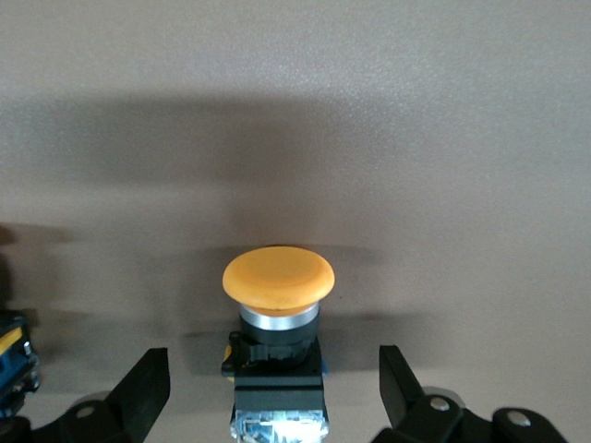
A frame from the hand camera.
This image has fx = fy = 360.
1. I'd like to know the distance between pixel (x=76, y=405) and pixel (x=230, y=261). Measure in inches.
My estimate is 2.7 in.
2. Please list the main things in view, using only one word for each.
Button, gripper, surface
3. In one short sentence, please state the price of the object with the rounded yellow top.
The price of that object cannot be determined from the photo.
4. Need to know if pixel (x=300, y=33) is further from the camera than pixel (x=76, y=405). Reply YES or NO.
YES
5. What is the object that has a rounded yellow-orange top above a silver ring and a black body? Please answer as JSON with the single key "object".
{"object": "push button"}
